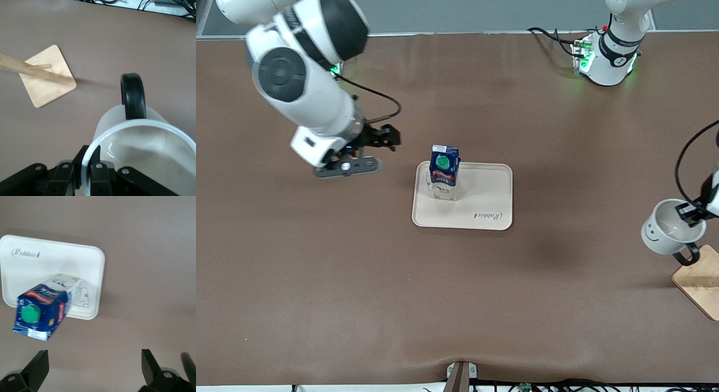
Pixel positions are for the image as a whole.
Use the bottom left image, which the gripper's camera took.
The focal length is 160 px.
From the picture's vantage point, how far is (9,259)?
0.479m

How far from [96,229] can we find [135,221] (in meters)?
0.103

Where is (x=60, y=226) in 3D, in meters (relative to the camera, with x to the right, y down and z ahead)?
(-0.102, -0.184, 0.433)

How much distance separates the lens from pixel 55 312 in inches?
12.48

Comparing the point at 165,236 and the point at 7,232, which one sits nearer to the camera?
the point at 165,236

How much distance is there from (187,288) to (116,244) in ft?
0.762

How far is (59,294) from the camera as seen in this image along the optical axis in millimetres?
345

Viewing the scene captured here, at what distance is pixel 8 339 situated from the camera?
0.576m

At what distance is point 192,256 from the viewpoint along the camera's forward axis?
1.322 feet

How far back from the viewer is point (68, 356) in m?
0.560

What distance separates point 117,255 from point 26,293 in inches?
9.88

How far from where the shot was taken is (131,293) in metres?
0.458

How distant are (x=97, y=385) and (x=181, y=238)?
0.564 meters

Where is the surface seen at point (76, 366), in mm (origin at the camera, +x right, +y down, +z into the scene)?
(-77, 261, 569)

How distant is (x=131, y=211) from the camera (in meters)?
0.395

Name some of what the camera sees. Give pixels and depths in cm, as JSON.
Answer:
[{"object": "milk", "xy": [47, 311], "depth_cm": 29.4}, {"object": "tray", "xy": [55, 261], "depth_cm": 46.1}]

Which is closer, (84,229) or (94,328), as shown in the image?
(84,229)

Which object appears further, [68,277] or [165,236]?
[68,277]
